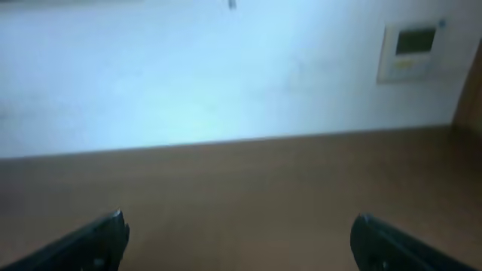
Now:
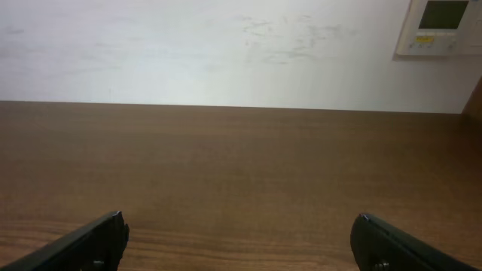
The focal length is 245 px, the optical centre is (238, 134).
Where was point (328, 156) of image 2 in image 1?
[328, 183]
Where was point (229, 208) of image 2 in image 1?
[242, 246]
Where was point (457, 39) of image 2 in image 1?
[432, 60]
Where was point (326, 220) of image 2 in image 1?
[330, 249]
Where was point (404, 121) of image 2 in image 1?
[396, 138]
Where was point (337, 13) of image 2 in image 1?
[320, 50]
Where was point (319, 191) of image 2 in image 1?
[322, 220]
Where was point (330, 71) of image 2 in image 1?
[322, 99]
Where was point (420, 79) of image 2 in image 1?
[405, 98]
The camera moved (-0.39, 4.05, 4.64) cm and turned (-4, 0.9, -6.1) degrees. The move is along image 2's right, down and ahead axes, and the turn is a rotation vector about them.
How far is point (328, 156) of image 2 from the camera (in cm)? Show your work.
Match in image 1: (328, 183)
Lens distortion: small
With the camera's turn undone = (328, 183) rotated by (4, -0.9, 6.1) degrees = (318, 174)
Parallax in y = 174 - 156 = 18 px
Pixels from centre = 174 - 134 = 40 px
Depth = (focal length * move down - pixels from centre * move ahead) / parallax = (245 * 4.05 - 40 * 4.64) / 18 = (992.25 - 185.6) / 18 = 806.65 / 18 = 44.8 cm
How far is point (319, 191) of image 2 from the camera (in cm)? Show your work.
Match in image 1: (322, 220)
Lens distortion: small
With the camera's turn undone = (322, 220) rotated by (4, -0.9, 6.1) degrees = (307, 209)
Parallax in y = 209 - 191 = 18 px
Pixels from centre = 209 - 134 = 75 px
Depth = (focal length * move down - pixels from centre * move ahead) / parallax = (245 * 4.05 - 75 * 4.64) / 18 = (992.25 - 348) / 18 = 644.25 / 18 = 35.8 cm
